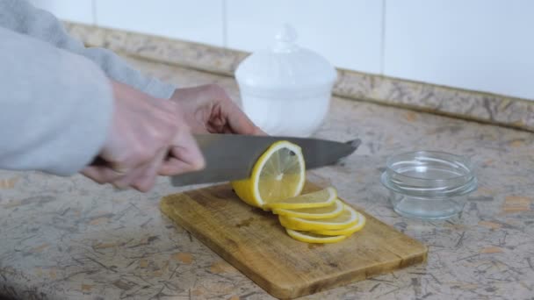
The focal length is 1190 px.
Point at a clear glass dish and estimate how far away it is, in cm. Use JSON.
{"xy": [429, 183], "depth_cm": 107.1}
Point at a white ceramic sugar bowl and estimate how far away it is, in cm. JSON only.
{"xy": [285, 87], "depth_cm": 123.6}
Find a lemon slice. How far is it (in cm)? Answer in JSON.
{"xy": [321, 223], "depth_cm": 102.9}
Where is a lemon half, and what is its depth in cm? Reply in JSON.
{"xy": [274, 175], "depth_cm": 111.1}
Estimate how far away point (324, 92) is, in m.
1.263
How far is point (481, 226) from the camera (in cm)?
106.6
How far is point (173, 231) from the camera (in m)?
1.080
